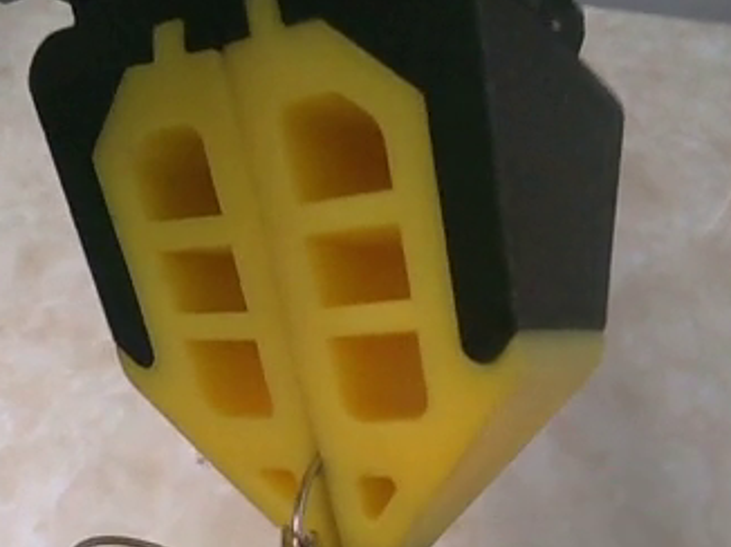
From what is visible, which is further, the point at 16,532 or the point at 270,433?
the point at 16,532

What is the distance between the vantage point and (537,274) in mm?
87

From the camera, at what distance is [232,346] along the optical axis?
0.104 meters

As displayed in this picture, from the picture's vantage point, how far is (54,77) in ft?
0.327

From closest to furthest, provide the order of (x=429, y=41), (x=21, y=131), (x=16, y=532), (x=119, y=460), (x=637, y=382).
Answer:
1. (x=429, y=41)
2. (x=16, y=532)
3. (x=119, y=460)
4. (x=637, y=382)
5. (x=21, y=131)

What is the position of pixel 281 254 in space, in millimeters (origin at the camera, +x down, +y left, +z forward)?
(-2, 9, 91)

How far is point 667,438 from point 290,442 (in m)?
0.338

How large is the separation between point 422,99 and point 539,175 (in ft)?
0.050

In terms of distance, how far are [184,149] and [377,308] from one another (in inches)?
1.13

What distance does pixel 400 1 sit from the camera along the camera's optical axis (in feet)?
0.259

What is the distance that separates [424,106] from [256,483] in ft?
0.161

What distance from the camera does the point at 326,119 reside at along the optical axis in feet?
0.290

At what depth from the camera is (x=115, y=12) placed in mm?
94

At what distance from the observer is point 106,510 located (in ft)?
1.023

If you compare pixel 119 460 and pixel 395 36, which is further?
pixel 119 460

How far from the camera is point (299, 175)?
0.088 m

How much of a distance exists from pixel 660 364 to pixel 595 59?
295 mm

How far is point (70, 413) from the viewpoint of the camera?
339mm

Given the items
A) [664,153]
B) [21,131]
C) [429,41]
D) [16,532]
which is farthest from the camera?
[664,153]

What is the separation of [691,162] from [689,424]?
0.227 meters

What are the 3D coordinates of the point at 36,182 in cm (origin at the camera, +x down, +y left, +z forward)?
(-4.5, 16.3, 43.4)

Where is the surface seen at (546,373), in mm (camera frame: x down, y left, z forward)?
(10, -18, 89)

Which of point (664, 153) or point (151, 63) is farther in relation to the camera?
point (664, 153)
